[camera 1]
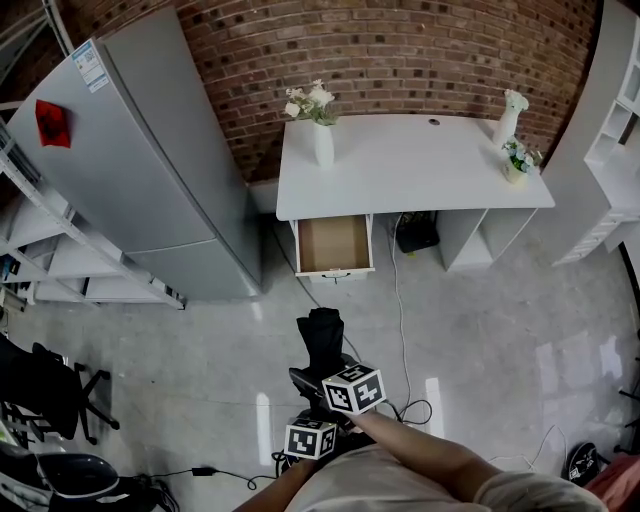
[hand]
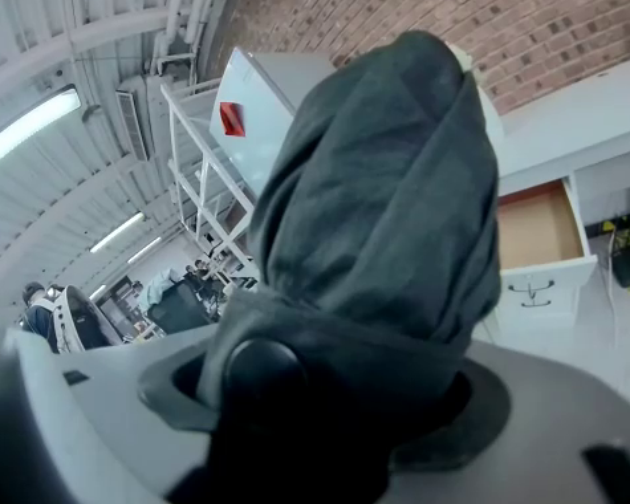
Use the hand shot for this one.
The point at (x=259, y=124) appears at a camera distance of 643 millimeters.
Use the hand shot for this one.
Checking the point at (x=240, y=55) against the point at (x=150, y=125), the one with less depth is the point at (x=240, y=55).
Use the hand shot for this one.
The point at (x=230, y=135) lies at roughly 732 millimeters from the camera.
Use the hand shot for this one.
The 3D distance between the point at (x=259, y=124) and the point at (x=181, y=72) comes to 1626 millimeters.
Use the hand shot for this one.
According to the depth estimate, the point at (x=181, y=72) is 1191 millimeters from the camera.
